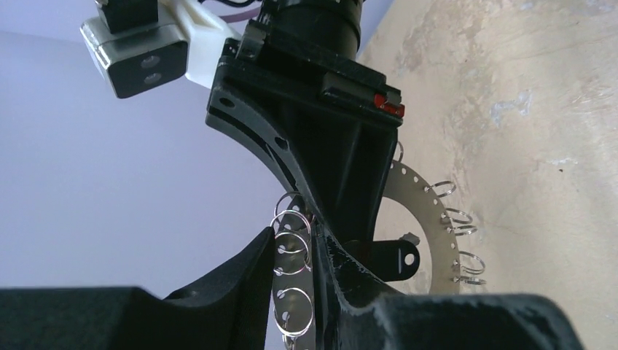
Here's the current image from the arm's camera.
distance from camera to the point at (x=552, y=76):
33 centimetres
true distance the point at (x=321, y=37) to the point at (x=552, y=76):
31 centimetres
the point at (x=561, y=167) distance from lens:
32 centimetres
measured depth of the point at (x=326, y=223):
16 centimetres
